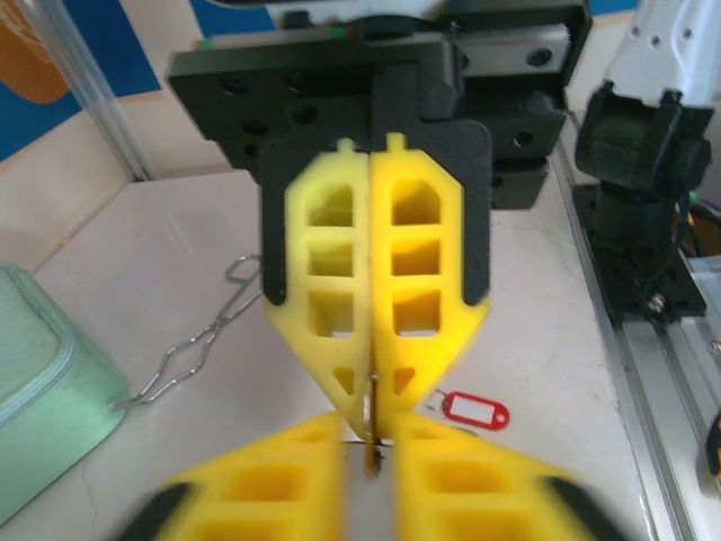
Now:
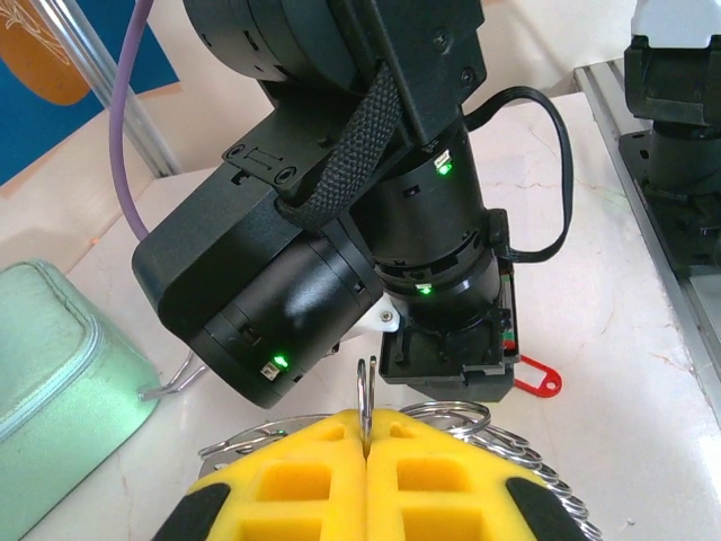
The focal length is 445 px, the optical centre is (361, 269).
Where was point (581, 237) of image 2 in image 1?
[534, 278]
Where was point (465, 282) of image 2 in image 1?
moved
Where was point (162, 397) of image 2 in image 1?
[131, 408]
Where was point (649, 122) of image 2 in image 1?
[597, 180]
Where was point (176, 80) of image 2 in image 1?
[158, 88]
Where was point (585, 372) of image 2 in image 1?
[527, 404]
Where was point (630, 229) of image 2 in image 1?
[576, 274]
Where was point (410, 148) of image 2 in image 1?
moved
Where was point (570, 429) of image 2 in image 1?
hidden
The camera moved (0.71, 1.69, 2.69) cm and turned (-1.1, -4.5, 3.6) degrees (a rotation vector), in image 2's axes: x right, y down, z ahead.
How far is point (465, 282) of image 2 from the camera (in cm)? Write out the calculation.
Match in image 1: it moved, so can't triangulate
Depth by eye: about 18.7 cm
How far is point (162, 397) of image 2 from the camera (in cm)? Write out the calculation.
Match in image 1: (131, 408)
Lens distortion: small
Without the rotation = (131, 408) rotated by (1.1, 4.5, -3.6) degrees = (183, 406)
Shift in x = 183 - 162 = 21 px
Pixels from centre = 183 - 361 = -178 px
Depth = (focal length * move right - pixels from centre * move ahead) / shift = (445 * 0.71 - (-178) * 2.69) / 21 = (315.95 - (-478.82)) / 21 = 794.77 / 21 = 37.8 cm
